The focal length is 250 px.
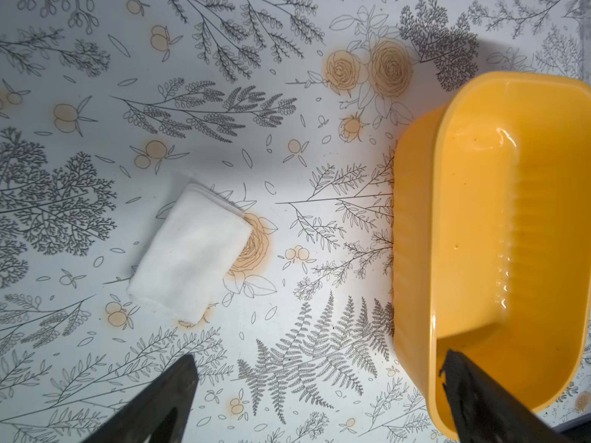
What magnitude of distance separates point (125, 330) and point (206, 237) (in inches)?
3.23

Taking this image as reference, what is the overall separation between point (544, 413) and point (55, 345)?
51.4 cm

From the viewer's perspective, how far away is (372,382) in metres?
0.232

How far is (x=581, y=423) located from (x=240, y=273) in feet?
1.697

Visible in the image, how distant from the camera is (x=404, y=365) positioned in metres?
0.202

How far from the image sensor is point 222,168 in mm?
181

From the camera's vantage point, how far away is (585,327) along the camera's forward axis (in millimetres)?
193

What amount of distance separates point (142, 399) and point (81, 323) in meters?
0.138

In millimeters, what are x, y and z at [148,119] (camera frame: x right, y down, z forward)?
(-91, -60, 168)

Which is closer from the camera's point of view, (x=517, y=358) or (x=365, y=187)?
(x=365, y=187)

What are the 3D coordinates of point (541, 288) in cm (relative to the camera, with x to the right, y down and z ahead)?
(23.4, 6.0, 22.0)

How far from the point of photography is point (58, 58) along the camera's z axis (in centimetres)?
15.5

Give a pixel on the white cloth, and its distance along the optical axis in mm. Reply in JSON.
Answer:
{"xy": [188, 258], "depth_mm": 173}

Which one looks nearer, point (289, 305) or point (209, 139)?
point (209, 139)

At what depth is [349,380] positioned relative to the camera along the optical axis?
0.226m

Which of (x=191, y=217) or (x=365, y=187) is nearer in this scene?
(x=191, y=217)

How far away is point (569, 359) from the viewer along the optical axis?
0.200m

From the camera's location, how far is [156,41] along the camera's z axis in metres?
0.163
